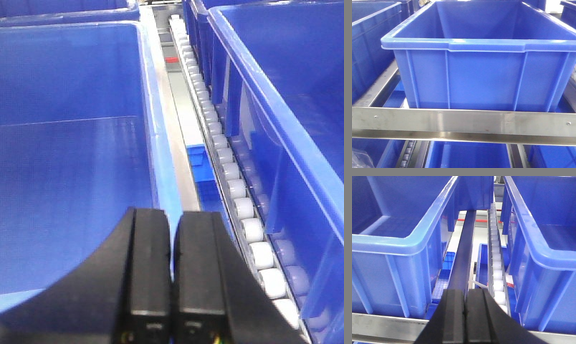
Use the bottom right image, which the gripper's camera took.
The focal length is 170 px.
Q: Given pixel (575,259) and the dark steel bar seen at (464,246), return the one farther from the camera.
[A] pixel (575,259)
[B] the dark steel bar seen at (464,246)
A: B
Q: Pixel (431,321) is less than 10 cm from camera, true?
[A] No
[B] Yes
A: B
Q: Measured from the camera, is pixel (507,244) farther than pixel (448,315)?
[A] No
[B] Yes
A: B
Q: Depth of pixel (569,191) minus depth of pixel (404,246)?
[A] 17 cm
[B] 9 cm
[C] 4 cm
[D] 35 cm
A: D
Q: How far away from the viewer does pixel (361,226) sit?
[A] 129 cm
[B] 282 cm
[C] 59 cm
[D] 27 cm
A: C
Q: How far is the dark steel bar seen at (464,246) to pixel (448,315)?
[A] 39 cm
[B] 73 cm
A: A
